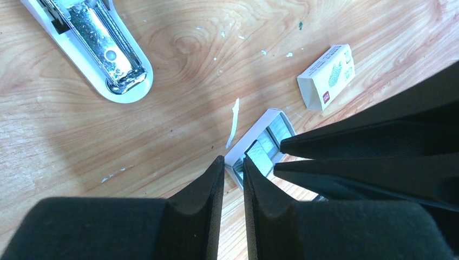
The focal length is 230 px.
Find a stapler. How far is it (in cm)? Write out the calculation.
Location: (85, 26)
Endpoints: (70, 58), (119, 17)
Size in the image = √((119 − 70)² + (58 − 17)²) = 64 px
Actual size ≈ 2.7 cm
Depth = focal length × actual size / size in the image = 230 × 2.7 / 64 = 9.7 cm
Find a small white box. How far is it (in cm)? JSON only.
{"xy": [326, 78], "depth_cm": 18.2}
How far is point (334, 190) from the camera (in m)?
0.111
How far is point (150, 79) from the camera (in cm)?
11.5
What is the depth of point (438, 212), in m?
0.079
